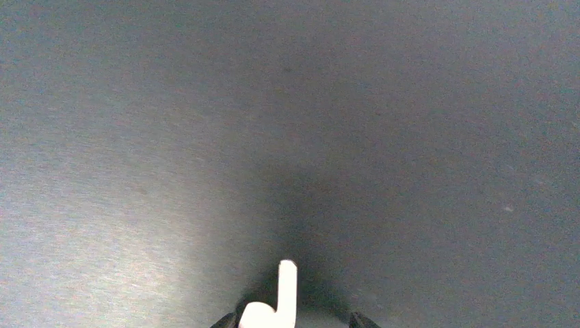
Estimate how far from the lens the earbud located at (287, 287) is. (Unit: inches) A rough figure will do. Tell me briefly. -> The earbud located at (287, 287) lies at roughly 4 inches from the camera.
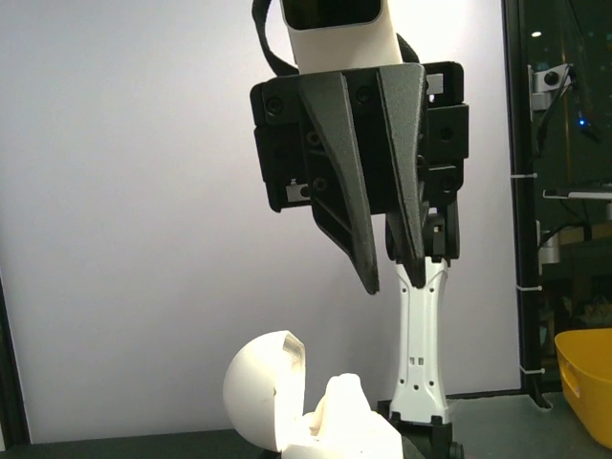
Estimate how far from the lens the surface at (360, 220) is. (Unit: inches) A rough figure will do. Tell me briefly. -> The surface at (360, 220) lies at roughly 6 inches from the camera.
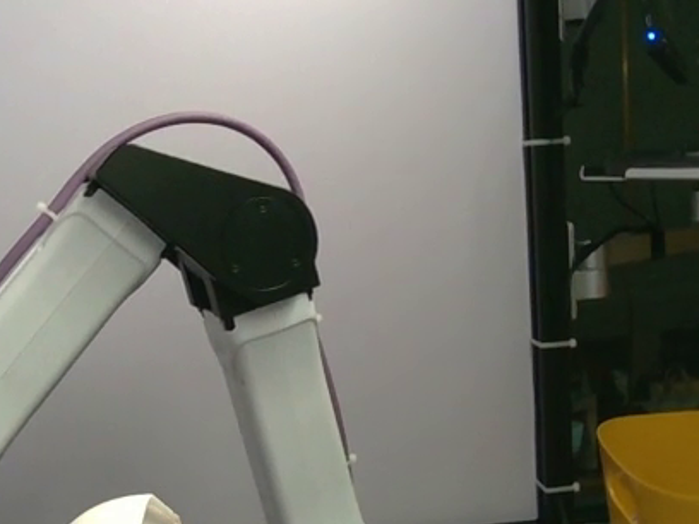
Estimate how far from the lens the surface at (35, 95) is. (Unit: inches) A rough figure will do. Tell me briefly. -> The surface at (35, 95) lies at roughly 29 inches from the camera.
